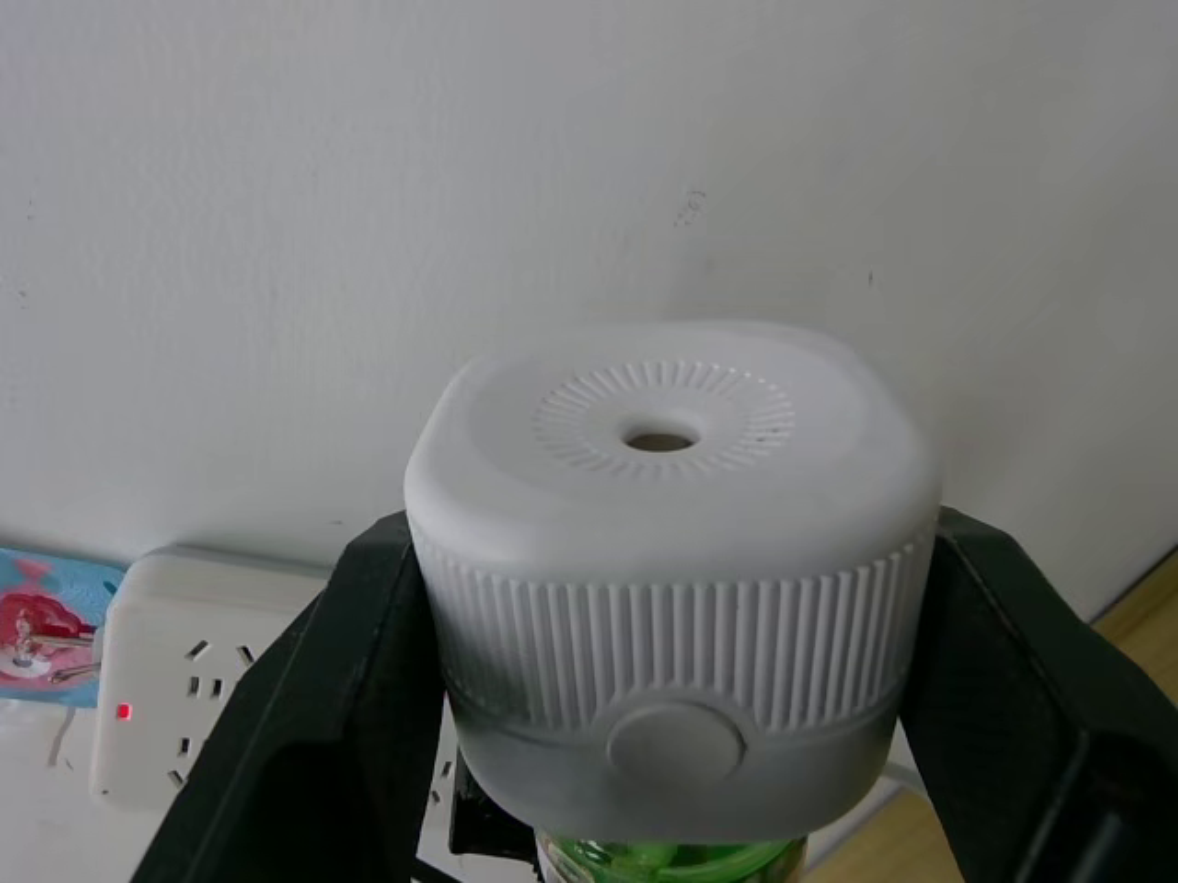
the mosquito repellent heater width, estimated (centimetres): 5.0
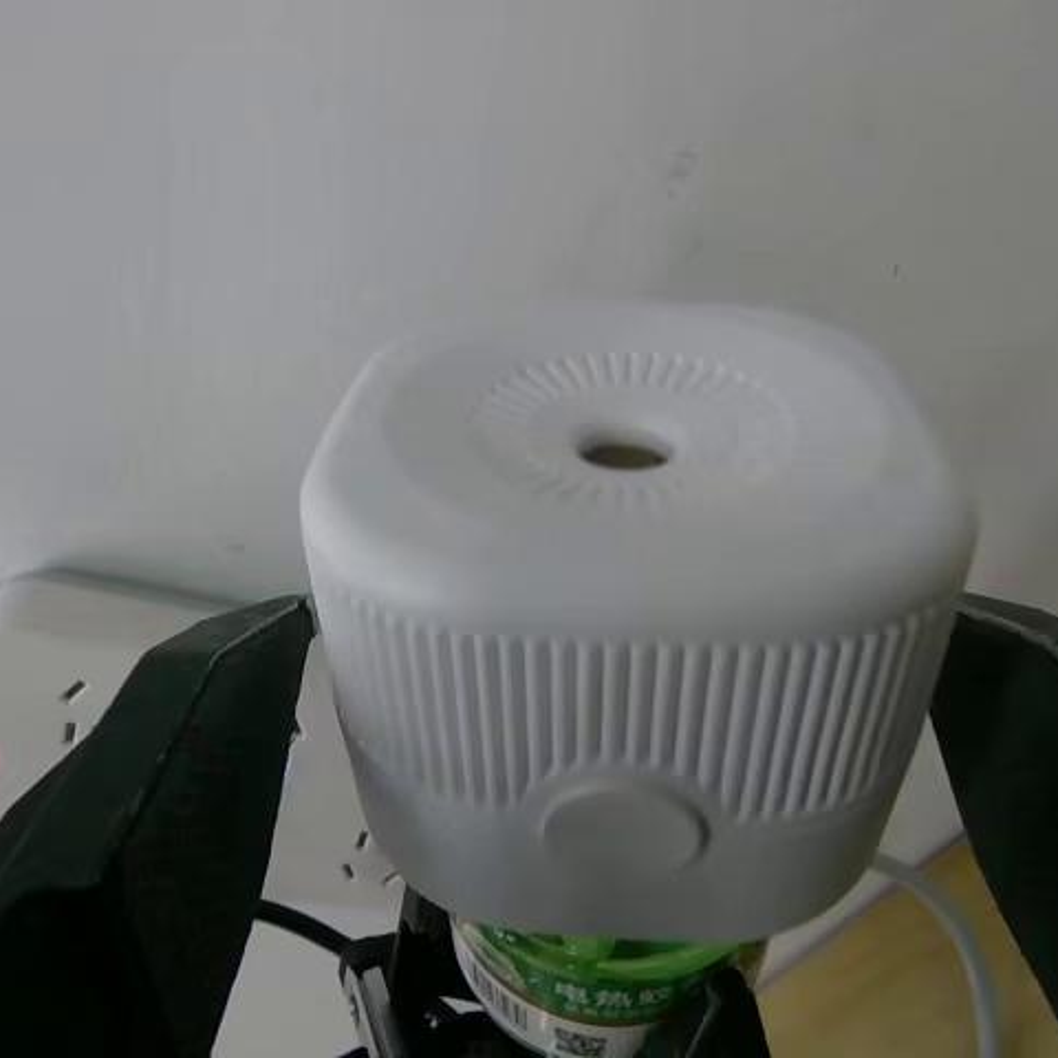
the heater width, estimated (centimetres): 5.3
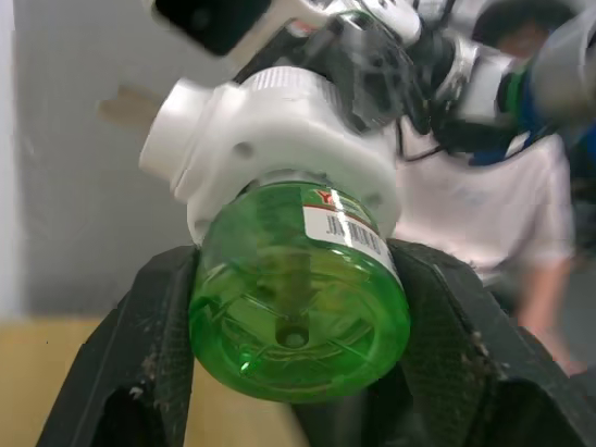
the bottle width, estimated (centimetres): 3.7
